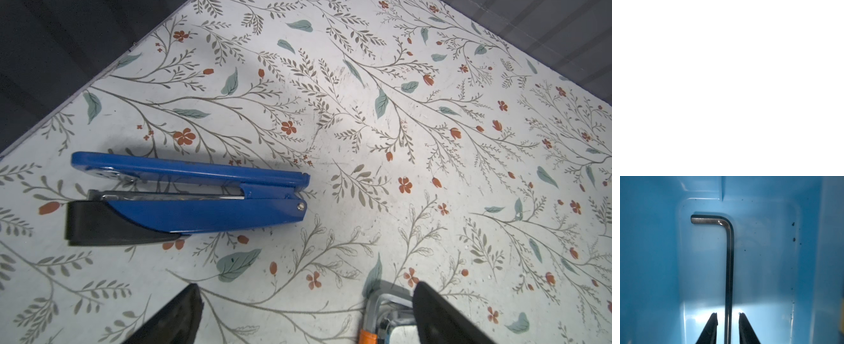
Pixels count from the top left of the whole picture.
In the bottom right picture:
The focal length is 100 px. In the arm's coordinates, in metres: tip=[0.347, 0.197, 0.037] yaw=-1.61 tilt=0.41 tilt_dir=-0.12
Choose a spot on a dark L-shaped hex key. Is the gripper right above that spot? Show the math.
Dark L-shaped hex key: at (729, 267)
Spot straight below the gripper: (726, 304)
Gap right in the image ≈ 0.002 m
Gap up in the image ≈ 0.043 m
Image right, in the arm's axes = (cos(yaw), sin(yaw)) = (cos(-1.61), sin(-1.61)) = (-0.039, -0.999)
Image up, in the arm's axes = (-sin(yaw), cos(yaw)) = (0.999, -0.039)
Move = gap right × image right + gap up × image up = 0.002 × (-0.039, -0.999) + 0.043 × (0.999, -0.039) = (0.043, -0.004) m
Target = tip + move = (0.347, 0.197) + (0.043, -0.004) = (0.390, 0.193) m
Length of the move = √(0.043² + (-0.004)²) = 0.043 m
Lined up (within 0.02 m)? 0.043 ≥ 0.02, so no
